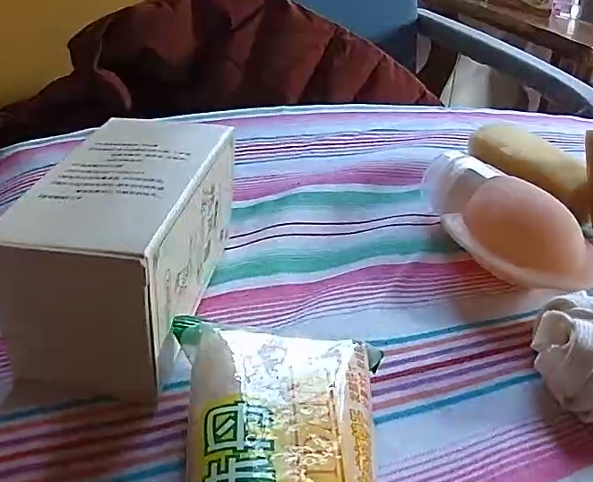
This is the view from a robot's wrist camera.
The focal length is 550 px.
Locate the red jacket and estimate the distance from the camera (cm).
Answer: (209, 49), 49.6cm
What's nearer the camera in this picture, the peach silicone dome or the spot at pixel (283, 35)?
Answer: The peach silicone dome
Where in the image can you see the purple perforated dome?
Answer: Not in the image
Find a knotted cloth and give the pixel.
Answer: (578, 356)
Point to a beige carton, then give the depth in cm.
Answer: (112, 246), 12.7cm
